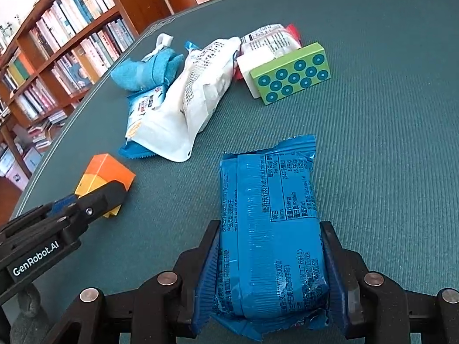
**Is the blue packet seen at (x=272, y=285) less broad than 28 mm?**
No

**To head to the blue packet seen at (x=272, y=285), should the green brick seen at (x=301, y=69) move down or up in the image?**
Down

**Relative to where the green brick seen at (x=301, y=69) is, is the blue packet seen at (x=272, y=285) closer to the lens or farther from it?**
Closer

